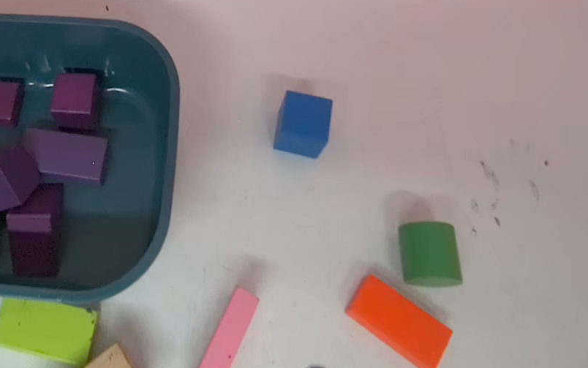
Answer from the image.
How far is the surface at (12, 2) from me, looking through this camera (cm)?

I'd estimate 35.2 cm.

